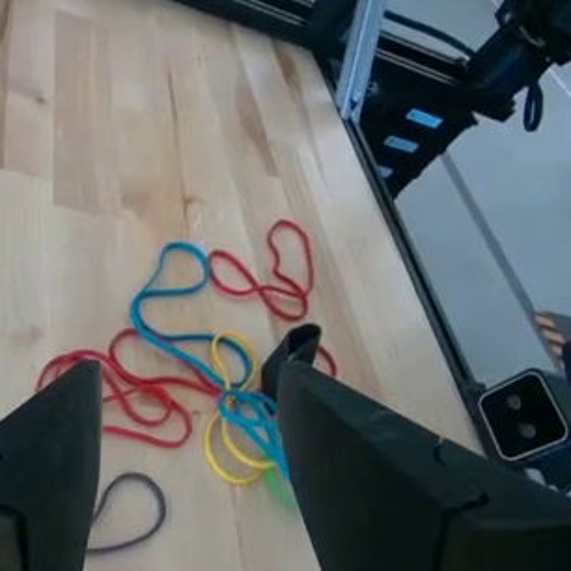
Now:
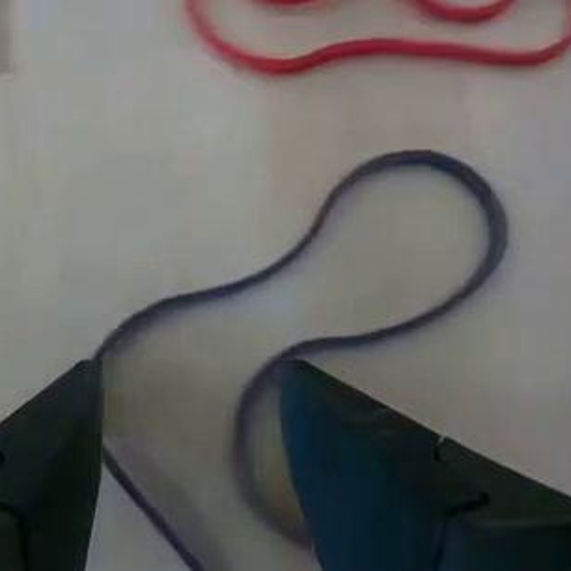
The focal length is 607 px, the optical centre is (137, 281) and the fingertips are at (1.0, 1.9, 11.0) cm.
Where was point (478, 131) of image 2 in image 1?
[151, 469]
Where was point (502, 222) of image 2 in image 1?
[164, 506]
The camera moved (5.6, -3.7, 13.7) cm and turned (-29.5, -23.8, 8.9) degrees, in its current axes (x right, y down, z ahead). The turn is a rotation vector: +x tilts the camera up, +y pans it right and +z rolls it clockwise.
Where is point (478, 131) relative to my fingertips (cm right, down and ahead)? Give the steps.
In image 1: (151, 469)
Lens distortion: too large to triangulate
Depth by eye ≈ 11.1 cm
Right of the camera = (x - centre x) · depth / focal length = (478 - 137) · 11.1 / 607 = 6.2 cm
Down from the camera = (y - centre y) · depth / focal length = (131 - 281) · 11.1 / 607 = -2.7 cm
Offset = (right, down, depth) - fingertips = (6.2, -2.7, 11.1) - (1.0, 1.9, 11.0) = (5.2, -4.6, 0.1) cm
Between the fingers? no
